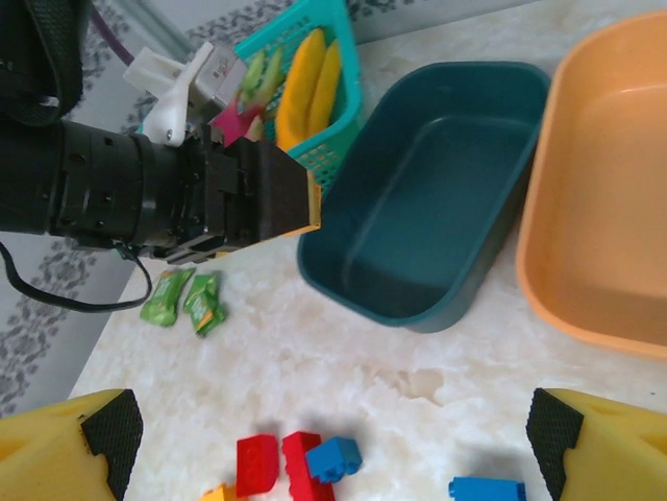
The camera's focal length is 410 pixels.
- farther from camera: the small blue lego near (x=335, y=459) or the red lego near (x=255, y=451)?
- the red lego
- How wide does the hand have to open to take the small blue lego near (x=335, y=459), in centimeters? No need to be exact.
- ~3 cm
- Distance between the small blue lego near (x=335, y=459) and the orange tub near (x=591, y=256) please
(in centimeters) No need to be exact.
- ~24 cm
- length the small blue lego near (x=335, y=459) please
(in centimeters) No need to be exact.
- ~4 cm
